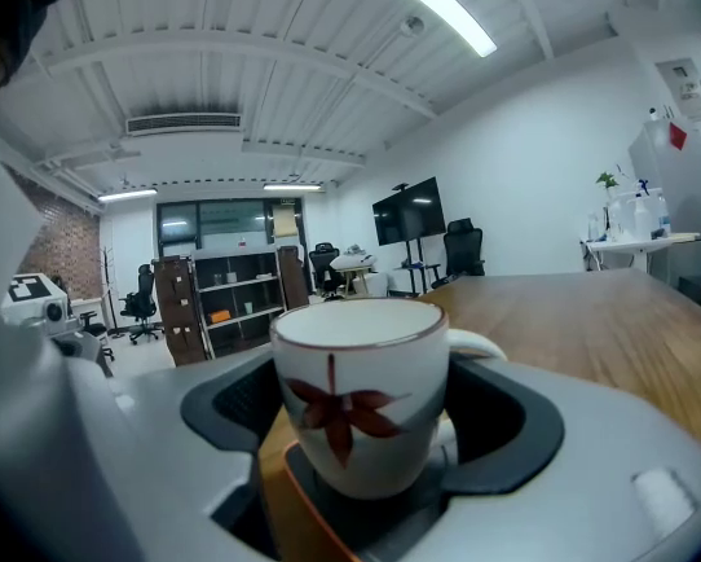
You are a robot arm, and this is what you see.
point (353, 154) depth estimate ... 3.56 m
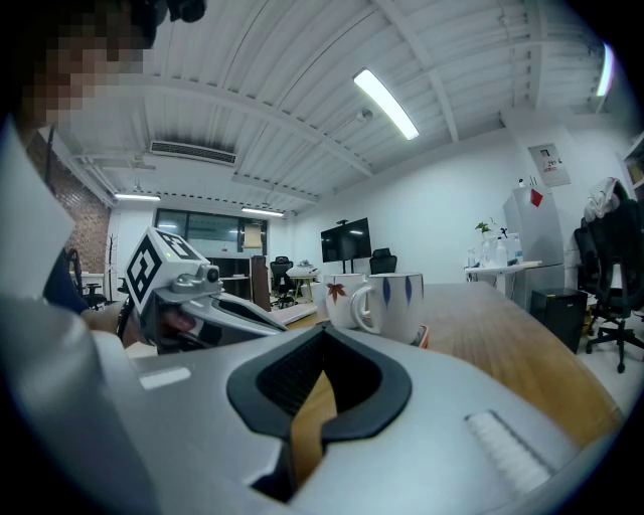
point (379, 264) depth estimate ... 2.58 m
